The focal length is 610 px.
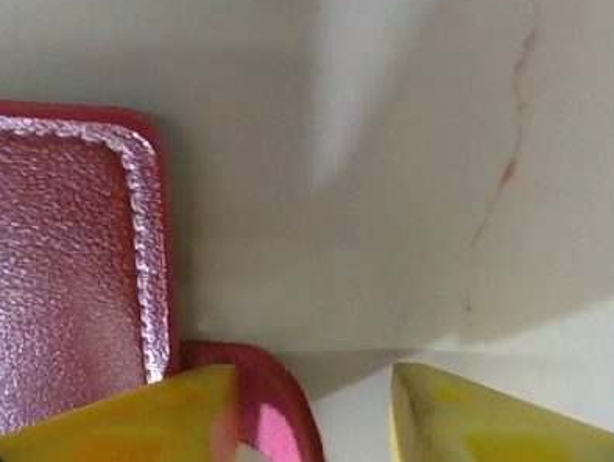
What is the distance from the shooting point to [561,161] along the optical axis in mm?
75

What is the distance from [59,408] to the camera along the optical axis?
96mm

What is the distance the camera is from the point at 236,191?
7.8 centimetres

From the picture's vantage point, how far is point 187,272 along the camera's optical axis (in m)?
0.086

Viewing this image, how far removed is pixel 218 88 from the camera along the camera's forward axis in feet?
0.226

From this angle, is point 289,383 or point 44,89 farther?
point 289,383

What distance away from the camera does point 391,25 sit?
0.064 metres

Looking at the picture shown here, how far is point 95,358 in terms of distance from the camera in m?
0.091

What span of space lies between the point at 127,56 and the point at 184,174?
0.053 ft

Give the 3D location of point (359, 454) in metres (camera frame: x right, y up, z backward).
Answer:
(0.009, -0.039, -0.111)

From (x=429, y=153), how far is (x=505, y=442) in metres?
0.035

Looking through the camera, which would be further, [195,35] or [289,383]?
[289,383]

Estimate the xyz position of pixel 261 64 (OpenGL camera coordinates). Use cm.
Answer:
(-0.5, 1.9, -6.7)

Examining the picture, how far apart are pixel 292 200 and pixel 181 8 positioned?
0.089ft

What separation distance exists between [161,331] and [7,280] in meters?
0.022

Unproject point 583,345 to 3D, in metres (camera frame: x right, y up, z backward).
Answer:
(0.042, -0.017, -0.094)

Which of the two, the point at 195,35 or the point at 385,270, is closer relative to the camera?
the point at 195,35

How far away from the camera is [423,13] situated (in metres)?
0.064

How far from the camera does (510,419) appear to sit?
75 millimetres
